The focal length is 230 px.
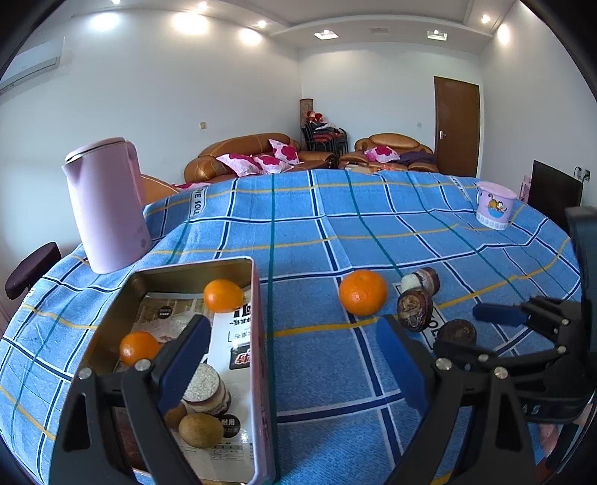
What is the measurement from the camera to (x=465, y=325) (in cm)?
14.6

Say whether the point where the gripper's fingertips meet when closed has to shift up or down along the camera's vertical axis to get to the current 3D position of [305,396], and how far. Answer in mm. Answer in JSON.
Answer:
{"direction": "down", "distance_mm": 67}

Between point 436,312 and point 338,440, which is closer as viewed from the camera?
point 338,440

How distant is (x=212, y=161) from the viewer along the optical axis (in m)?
2.172

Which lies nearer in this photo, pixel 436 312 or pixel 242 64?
pixel 436 312

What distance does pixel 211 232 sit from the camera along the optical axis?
35.9 centimetres

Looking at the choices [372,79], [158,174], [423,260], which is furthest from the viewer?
[372,79]

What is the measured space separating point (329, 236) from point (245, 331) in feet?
0.645

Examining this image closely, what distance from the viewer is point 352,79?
3.190 metres

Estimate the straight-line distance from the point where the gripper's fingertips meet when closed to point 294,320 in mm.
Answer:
80

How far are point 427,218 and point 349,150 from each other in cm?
410.3

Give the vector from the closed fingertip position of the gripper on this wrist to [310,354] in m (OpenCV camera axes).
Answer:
(0.015, 0.046, 0.042)

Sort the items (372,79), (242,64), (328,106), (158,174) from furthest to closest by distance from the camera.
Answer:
(328,106) > (372,79) > (242,64) > (158,174)

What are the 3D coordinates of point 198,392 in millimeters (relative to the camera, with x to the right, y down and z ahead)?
(-59, 88, 118)

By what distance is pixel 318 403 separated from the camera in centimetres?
13.5

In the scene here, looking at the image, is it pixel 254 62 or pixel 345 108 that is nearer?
pixel 254 62

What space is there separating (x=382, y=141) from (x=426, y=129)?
943 millimetres

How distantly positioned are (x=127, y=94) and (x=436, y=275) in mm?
2586

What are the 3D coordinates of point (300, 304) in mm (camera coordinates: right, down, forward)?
(9, 49, 224)

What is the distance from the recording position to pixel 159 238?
0.391 metres

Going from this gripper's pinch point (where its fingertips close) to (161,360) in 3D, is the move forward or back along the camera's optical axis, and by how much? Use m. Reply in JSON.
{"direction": "back", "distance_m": 0.060}

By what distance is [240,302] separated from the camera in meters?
0.215

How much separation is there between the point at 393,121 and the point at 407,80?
917 millimetres

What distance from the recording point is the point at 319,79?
3444mm

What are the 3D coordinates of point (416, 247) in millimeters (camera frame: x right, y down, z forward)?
(182, -11, 297)

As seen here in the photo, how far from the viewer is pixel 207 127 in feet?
7.627
